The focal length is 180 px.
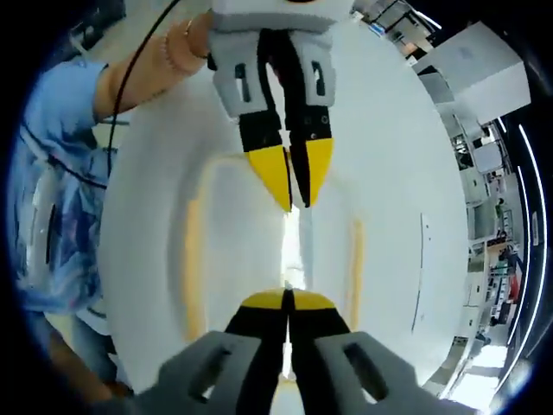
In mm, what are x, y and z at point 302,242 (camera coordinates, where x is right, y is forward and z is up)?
(19, 220, -40)

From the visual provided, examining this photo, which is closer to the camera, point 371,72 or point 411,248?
point 411,248

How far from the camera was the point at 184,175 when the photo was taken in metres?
0.180

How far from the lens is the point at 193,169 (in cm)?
18.5

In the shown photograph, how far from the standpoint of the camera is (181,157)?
0.181m

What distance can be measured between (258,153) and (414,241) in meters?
0.375

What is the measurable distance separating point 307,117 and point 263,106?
0.027m

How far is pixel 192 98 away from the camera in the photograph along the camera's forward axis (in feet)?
0.639

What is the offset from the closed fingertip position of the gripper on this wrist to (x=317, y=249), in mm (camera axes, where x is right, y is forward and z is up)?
(27, 98, 5)

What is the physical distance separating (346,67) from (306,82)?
427 mm

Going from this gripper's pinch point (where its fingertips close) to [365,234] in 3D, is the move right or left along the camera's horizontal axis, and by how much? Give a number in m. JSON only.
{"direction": "right", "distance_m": 0.111}

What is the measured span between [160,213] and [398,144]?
47.5cm

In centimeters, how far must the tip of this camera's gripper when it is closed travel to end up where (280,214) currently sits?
10.2

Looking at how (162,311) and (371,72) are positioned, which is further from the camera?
(371,72)

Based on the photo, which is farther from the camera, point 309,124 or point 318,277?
point 318,277

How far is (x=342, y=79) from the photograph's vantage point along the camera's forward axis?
32.8cm

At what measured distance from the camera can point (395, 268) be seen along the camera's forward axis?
0.919ft

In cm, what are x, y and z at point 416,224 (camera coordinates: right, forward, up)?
(28.4, 32.7, -3.2)

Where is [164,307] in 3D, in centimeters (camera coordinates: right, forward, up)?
(-13.5, 14.6, -10.8)

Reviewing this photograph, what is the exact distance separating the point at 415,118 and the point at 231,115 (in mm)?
665

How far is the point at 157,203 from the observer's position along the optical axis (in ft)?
0.536

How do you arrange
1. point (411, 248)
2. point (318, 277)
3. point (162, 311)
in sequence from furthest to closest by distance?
point (411, 248) → point (318, 277) → point (162, 311)

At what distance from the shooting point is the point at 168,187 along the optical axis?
171 millimetres

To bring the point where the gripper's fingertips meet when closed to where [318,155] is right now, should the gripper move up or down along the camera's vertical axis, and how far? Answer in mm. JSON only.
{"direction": "up", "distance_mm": 90}

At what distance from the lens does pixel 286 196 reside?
115 mm

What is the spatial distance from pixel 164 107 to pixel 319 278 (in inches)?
12.33

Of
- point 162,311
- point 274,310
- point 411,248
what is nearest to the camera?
point 274,310
